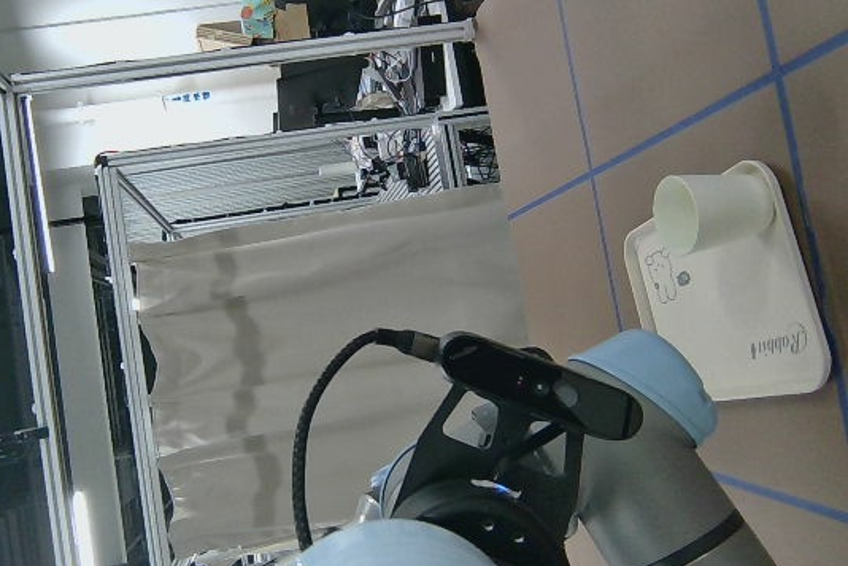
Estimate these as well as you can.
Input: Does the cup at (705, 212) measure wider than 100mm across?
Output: No
